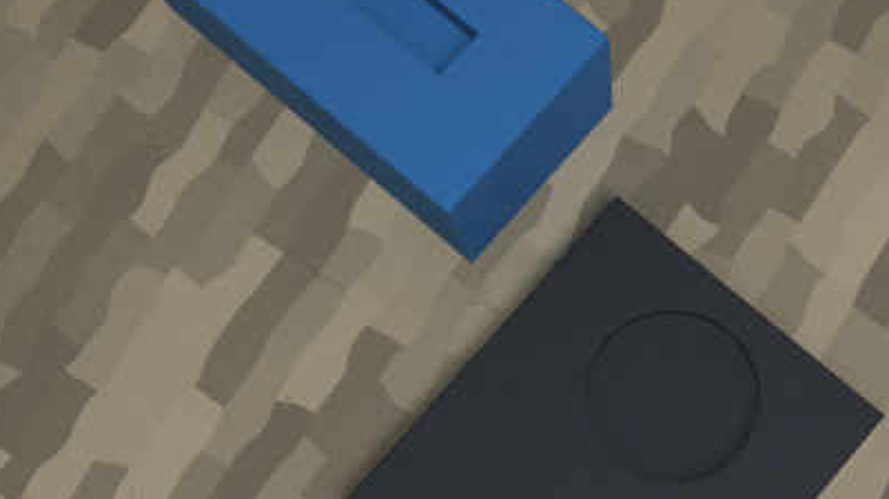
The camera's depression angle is 73°.
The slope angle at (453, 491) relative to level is 0°.
